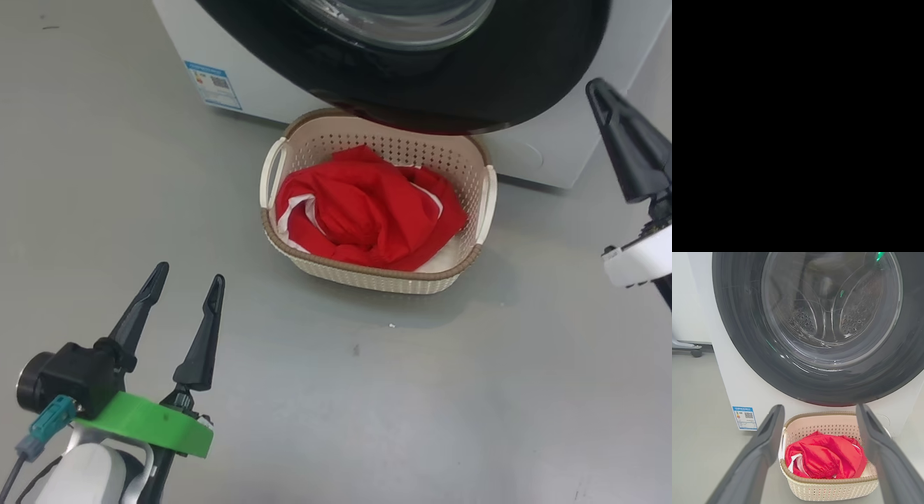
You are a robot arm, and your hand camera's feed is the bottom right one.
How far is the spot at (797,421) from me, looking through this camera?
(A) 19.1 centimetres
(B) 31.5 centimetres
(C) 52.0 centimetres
C

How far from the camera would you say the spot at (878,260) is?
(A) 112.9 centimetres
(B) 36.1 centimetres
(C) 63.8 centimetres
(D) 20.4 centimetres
B

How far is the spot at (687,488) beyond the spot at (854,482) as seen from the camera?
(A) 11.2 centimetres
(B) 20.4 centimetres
A

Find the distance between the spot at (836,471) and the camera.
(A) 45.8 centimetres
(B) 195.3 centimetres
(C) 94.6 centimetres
A

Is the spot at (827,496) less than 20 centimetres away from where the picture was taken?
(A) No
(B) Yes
A

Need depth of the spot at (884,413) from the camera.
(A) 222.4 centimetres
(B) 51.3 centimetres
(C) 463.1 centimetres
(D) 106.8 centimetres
B

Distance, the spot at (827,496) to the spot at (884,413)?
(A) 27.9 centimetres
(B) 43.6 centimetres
A

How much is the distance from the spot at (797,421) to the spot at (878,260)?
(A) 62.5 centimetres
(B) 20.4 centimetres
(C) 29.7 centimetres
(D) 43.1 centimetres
D

